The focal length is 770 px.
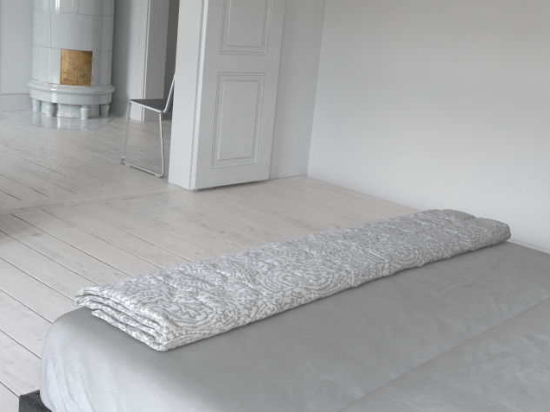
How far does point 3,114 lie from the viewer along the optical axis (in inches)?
275

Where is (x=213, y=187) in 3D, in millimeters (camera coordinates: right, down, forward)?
(-406, -121, 5099)

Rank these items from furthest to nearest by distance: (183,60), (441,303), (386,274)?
(183,60), (386,274), (441,303)

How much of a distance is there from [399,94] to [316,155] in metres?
0.88

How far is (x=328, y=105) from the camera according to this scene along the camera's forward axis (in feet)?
18.2

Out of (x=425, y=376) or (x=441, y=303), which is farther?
(x=441, y=303)

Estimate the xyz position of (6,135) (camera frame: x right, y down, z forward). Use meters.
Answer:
(-2.10, -0.56, 6.12)

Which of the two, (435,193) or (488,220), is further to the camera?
(435,193)

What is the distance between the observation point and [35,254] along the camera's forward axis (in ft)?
11.8

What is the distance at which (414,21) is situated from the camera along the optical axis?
16.2 ft

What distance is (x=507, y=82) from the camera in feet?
14.9

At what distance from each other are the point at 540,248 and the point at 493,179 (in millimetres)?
527

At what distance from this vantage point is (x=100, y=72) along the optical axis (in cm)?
710

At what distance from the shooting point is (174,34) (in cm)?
833

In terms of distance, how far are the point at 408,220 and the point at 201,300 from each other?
1.00 metres

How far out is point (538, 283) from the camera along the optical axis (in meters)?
2.14

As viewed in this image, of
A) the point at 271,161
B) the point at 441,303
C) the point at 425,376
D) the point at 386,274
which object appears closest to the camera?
the point at 425,376

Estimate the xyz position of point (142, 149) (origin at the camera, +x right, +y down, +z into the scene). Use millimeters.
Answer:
(-1039, -443, 6084)

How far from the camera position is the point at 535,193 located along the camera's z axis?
450 cm

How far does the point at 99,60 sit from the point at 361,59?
2.83 metres

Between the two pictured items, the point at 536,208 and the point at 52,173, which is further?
the point at 52,173

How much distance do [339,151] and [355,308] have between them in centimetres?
378

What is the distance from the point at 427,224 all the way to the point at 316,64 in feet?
10.8
